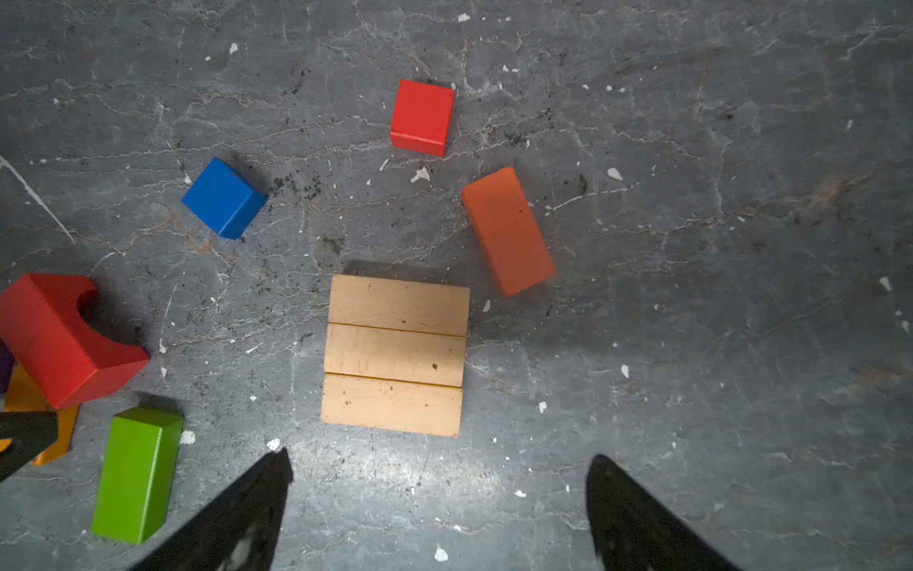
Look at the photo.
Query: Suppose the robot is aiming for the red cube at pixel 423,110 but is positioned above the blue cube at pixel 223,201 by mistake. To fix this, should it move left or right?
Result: right
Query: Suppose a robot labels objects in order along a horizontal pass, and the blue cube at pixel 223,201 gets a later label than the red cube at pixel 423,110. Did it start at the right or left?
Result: right
